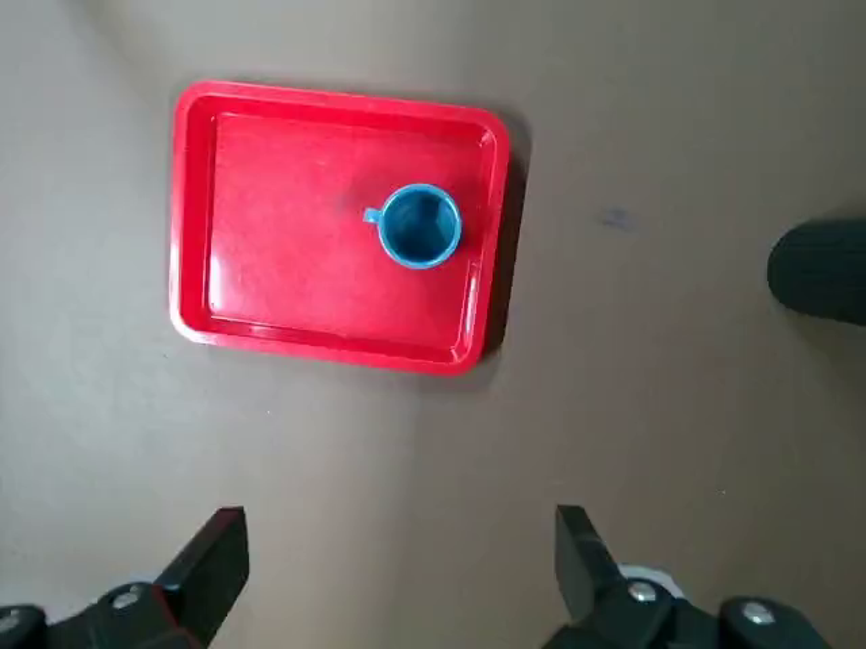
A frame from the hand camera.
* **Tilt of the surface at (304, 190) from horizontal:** 1°
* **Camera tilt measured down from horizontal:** 80°
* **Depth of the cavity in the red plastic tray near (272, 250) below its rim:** 3.0 cm
